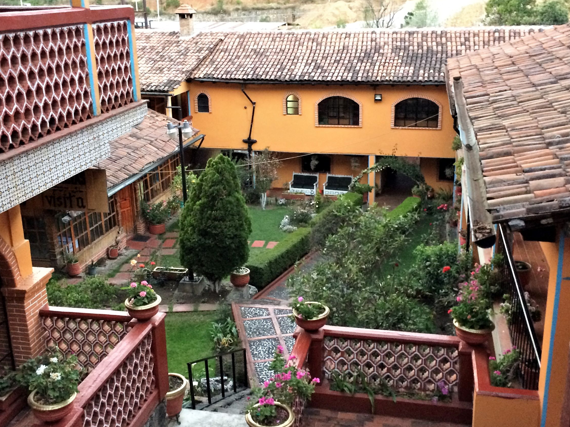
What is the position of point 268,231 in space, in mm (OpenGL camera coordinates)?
(-507, -553, -18458)

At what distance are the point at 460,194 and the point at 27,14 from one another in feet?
43.4

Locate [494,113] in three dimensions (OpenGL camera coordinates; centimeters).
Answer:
(223, 107, -647)

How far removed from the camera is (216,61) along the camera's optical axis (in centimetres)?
2226

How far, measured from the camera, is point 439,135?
68.1 feet

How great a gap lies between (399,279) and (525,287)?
3.86 meters

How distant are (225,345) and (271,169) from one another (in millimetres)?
10869

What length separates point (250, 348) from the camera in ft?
36.8

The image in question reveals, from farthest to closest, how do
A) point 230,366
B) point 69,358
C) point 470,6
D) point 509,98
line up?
point 470,6 → point 230,366 → point 509,98 → point 69,358

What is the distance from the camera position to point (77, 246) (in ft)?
50.3

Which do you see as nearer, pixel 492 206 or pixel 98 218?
pixel 492 206

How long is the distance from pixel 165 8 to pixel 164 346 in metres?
54.7

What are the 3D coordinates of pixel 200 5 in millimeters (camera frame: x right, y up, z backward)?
(-8380, 20752, -60475)

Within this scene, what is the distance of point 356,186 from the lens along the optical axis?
2089cm

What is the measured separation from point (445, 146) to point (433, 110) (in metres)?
1.29

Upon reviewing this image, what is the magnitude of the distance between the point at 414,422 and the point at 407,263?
30.9 ft

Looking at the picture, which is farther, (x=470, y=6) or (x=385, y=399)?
(x=470, y=6)

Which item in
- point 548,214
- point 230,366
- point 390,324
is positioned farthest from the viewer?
point 230,366

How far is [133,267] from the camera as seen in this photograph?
15596 mm

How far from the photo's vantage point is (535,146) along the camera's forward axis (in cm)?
496

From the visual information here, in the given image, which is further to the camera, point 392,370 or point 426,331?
point 426,331

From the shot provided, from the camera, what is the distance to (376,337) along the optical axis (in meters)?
6.28

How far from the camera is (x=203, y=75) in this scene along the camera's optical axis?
70.7ft
